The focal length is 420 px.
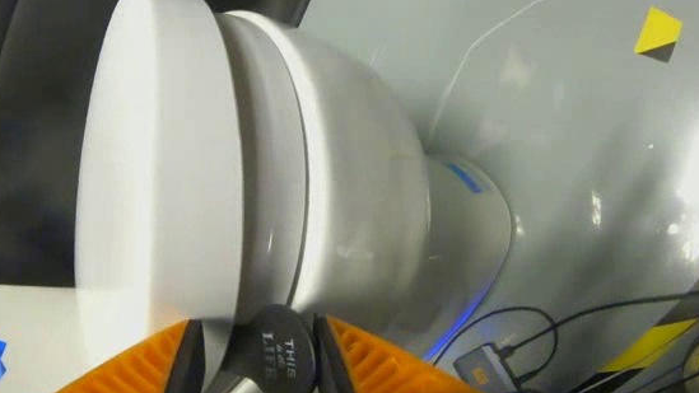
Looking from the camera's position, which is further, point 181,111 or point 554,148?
point 554,148

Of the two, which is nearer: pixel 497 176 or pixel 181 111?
pixel 181 111

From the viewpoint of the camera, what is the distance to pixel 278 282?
15.3 cm

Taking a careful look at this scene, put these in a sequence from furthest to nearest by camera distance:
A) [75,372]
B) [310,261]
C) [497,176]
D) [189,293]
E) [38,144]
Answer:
[38,144]
[497,176]
[75,372]
[310,261]
[189,293]

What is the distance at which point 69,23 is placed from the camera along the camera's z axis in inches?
21.90

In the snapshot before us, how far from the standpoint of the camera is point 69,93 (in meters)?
0.64

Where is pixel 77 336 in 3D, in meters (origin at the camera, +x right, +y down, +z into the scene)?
(-0.290, 0.195, 0.373)

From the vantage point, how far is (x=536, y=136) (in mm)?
424

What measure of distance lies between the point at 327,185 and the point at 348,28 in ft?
2.02

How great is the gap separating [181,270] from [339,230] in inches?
2.35

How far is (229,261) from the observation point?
136 mm

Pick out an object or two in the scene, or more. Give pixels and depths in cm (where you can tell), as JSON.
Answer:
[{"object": "dark round knob", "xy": [278, 355]}, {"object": "toilet lid", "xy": [157, 168], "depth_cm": 12.7}]

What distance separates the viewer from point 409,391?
3.84 inches

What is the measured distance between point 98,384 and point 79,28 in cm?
75.6

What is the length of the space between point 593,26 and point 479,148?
0.709 ft

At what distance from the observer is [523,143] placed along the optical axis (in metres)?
0.44

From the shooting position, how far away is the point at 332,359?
115 mm

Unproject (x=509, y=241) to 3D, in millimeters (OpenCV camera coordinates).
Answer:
(175, 58, 428)
